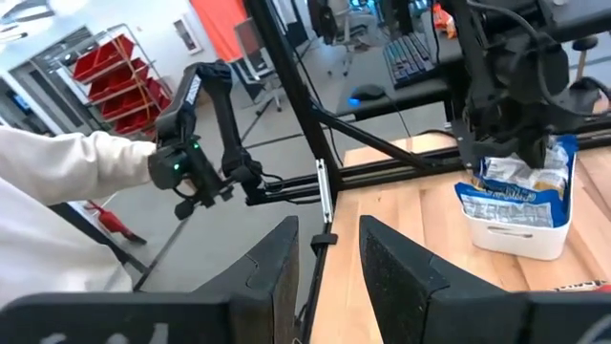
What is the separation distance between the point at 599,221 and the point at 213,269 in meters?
1.945

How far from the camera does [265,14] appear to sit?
0.587 metres

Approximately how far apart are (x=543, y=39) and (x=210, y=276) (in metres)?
2.015

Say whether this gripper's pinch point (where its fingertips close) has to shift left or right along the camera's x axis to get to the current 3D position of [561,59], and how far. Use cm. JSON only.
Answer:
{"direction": "right", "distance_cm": 29.2}

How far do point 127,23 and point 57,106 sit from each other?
67.39 inches

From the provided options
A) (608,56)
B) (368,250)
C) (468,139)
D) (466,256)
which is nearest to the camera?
(368,250)

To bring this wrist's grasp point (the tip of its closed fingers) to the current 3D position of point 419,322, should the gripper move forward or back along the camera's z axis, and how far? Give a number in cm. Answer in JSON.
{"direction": "back", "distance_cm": 4.5}

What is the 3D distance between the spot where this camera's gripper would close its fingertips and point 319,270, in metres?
0.546

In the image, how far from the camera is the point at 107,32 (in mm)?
4684

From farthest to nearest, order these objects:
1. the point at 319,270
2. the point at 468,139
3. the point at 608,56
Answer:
the point at 608,56 > the point at 468,139 > the point at 319,270

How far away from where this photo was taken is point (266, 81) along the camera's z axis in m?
3.989

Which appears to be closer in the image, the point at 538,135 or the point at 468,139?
the point at 538,135

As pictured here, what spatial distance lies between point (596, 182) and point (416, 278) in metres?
0.690

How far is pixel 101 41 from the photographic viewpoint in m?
4.705

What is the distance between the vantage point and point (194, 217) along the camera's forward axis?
8.812 ft

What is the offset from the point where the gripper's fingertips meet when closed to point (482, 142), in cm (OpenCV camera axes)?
(26.4, -6.7, 35.9)

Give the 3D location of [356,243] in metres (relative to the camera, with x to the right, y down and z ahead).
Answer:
(0.113, 0.143, 0.645)

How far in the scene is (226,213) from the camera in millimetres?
2519

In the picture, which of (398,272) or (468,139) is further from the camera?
(468,139)

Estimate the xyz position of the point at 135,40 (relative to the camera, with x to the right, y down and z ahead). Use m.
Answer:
(-2.639, -2.112, 4.834)

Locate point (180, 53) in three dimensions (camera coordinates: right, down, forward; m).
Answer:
(-1.998, -1.982, 5.055)

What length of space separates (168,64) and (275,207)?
3.968 m

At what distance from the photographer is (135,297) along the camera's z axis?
3.5cm

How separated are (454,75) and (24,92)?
5.974 m

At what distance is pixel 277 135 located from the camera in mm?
3394

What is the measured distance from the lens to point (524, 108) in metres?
0.429

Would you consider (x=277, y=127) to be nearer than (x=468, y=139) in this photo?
No
